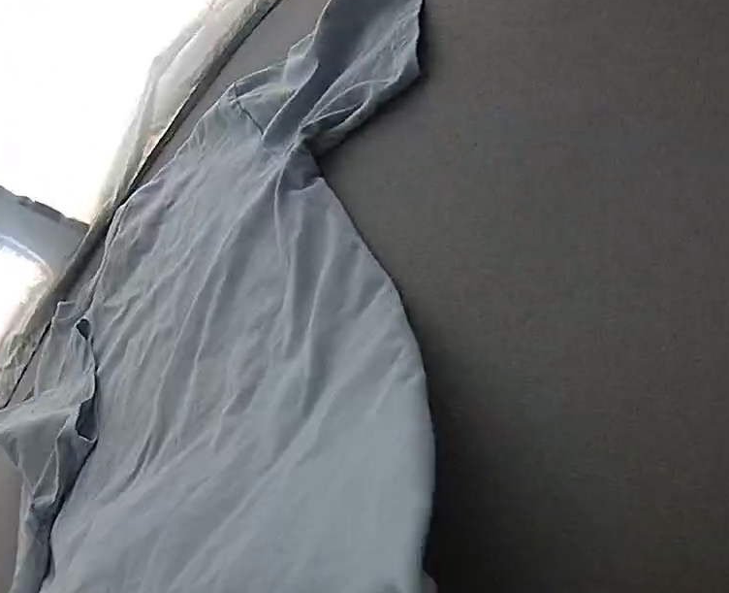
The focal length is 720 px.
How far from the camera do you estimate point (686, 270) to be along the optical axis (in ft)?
0.778

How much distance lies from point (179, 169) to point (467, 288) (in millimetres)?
439

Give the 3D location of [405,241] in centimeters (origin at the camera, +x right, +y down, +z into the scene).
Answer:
(2.0, -2.8, 36.3)

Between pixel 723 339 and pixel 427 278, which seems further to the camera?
pixel 427 278

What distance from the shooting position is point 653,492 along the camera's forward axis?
209 millimetres

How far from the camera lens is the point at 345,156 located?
0.447 meters

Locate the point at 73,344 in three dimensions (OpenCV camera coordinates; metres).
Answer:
(-0.290, 0.038, 0.679)

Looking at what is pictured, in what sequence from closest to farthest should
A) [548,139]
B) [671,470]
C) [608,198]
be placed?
1. [671,470]
2. [608,198]
3. [548,139]

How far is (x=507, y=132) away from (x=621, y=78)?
6.4 cm

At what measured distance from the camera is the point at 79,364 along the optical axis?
653 mm

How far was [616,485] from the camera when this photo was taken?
0.220 meters

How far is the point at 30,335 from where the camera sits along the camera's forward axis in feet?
2.816

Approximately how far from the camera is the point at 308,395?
0.341m

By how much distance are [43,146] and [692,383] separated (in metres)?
0.729

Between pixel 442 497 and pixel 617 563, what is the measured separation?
3.20 inches

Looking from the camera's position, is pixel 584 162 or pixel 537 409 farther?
pixel 584 162

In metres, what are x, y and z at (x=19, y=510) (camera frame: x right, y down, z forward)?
(-0.342, 0.193, 0.628)

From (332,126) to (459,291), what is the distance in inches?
7.45

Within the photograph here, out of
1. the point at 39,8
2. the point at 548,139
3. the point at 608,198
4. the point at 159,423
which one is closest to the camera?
the point at 608,198

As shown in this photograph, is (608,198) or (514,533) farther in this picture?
(608,198)

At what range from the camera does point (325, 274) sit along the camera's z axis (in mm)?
384

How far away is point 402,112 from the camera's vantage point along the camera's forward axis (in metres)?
0.425

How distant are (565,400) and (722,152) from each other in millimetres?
113
